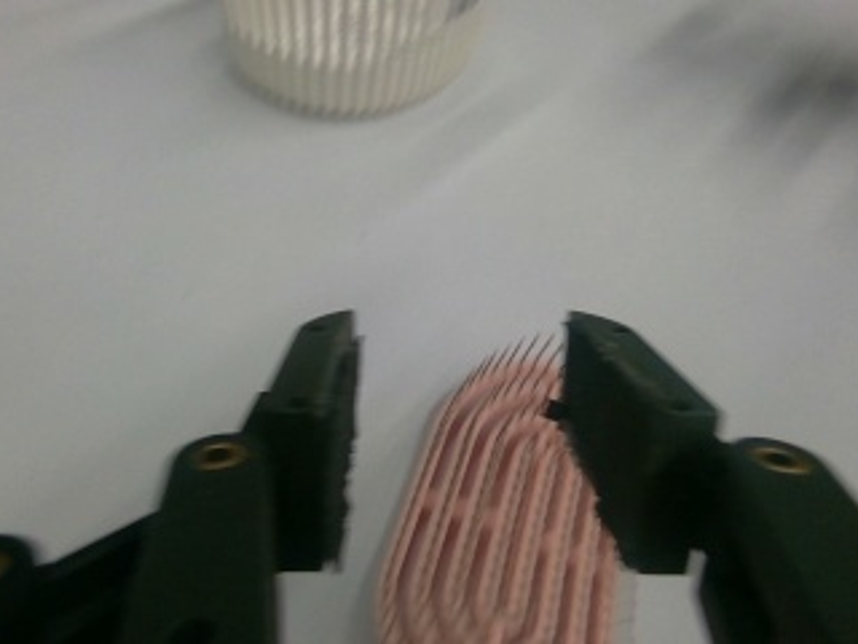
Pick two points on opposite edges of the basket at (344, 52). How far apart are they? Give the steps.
Real size ≈ 12.0 cm
Edges: (234, 59), (465, 59)
Size in pixels = 465 − 234 = 231 px
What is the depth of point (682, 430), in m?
0.07
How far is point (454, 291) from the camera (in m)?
0.25
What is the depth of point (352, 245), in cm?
25.8
